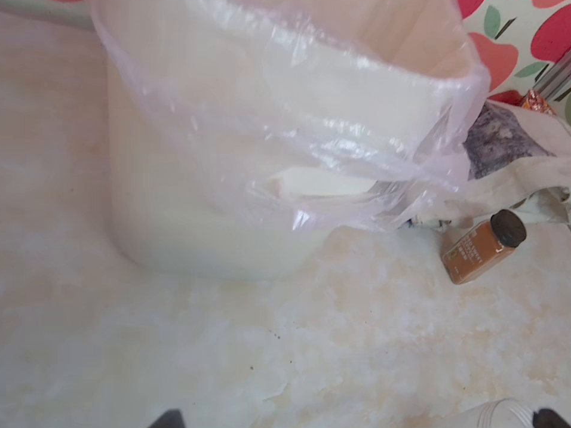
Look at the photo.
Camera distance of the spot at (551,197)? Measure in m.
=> 0.504 m
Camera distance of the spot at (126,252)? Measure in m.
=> 0.373 m
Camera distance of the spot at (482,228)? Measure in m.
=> 0.439 m
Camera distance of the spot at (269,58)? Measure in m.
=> 0.175 m
